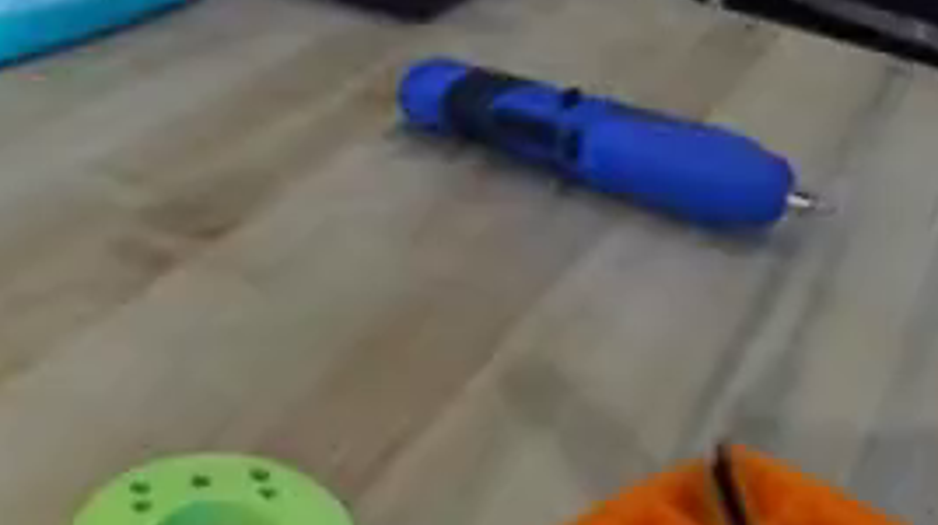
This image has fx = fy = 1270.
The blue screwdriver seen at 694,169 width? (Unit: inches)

roughly 1.7 in

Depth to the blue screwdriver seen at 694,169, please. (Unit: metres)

Around 0.610 m.

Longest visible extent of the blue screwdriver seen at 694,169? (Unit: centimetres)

I'd put the blue screwdriver seen at 694,169 at 21.2 cm.

